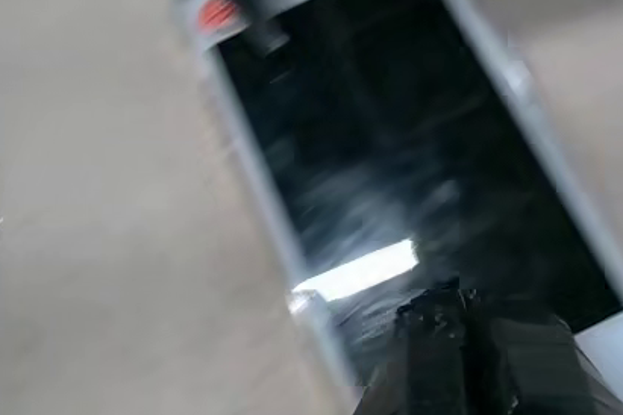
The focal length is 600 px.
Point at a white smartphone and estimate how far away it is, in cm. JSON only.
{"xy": [405, 167], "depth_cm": 11.4}
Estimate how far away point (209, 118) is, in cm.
11.6
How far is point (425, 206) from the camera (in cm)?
11.2
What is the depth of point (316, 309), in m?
0.106
